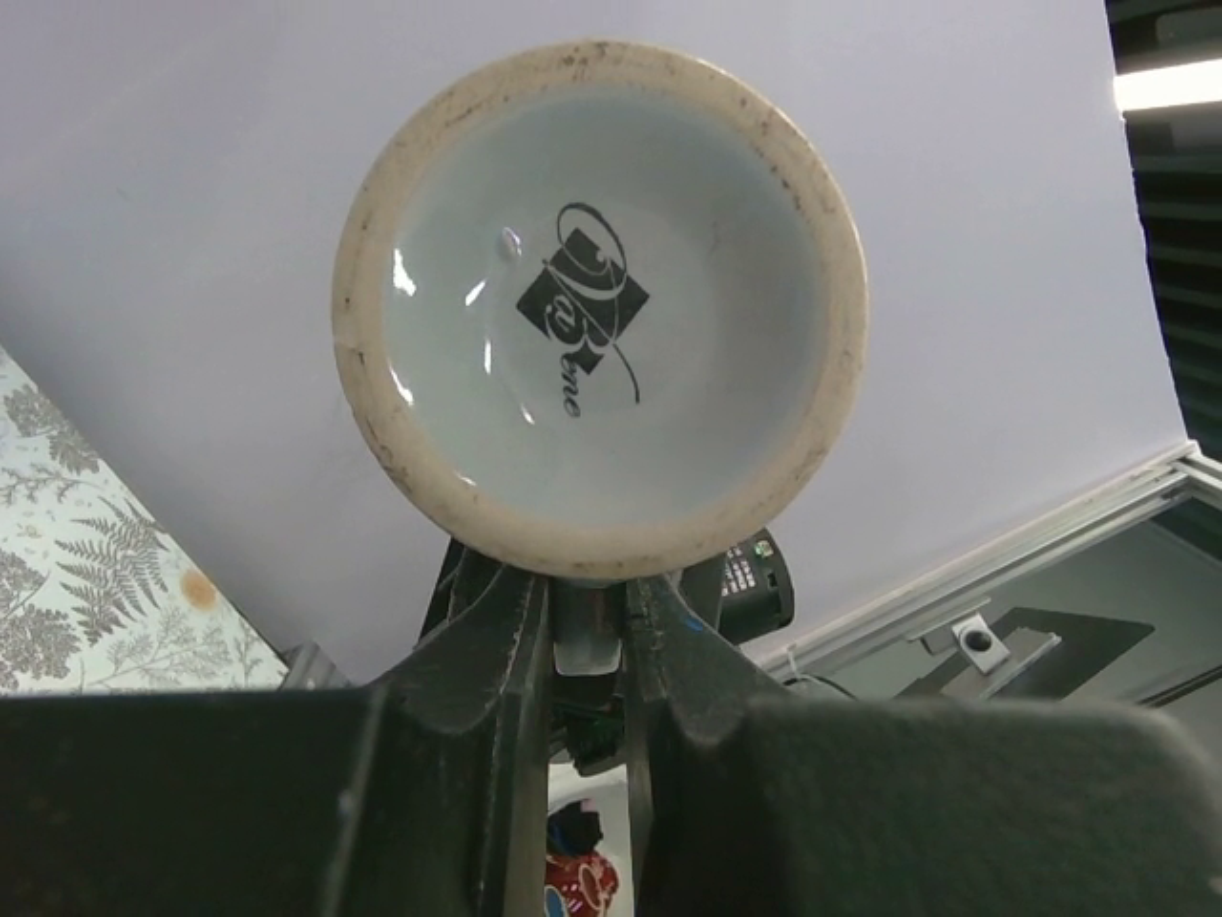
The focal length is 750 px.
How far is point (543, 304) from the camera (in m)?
0.101
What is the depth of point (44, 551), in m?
0.567
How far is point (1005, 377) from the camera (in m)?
0.759
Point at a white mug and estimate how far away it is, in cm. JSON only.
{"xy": [600, 304], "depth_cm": 10.1}
